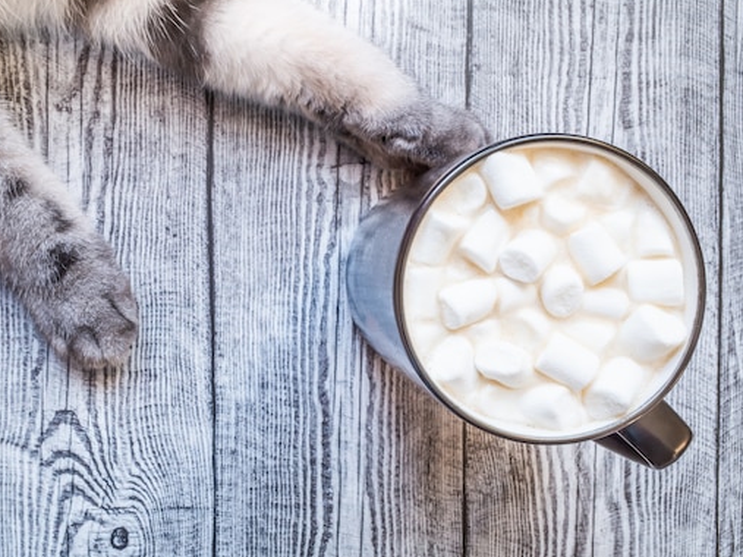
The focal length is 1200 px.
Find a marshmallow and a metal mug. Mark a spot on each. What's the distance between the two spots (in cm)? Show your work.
Marshmallow: at (567, 362), depth: about 33.3 cm
Metal mug: at (387, 301), depth: about 34.6 cm
Gap across the image: about 5.2 cm
Depth gap = 34.6 - 33.3 = 1.3 cm
Total distance = sqrt(gap across the image^2 + depth gap^2) = sqrt(5.2^2 + 1.3^2) = 5.4 cm
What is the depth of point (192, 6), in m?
0.385
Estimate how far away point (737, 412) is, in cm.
42.0
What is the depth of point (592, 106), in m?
0.413
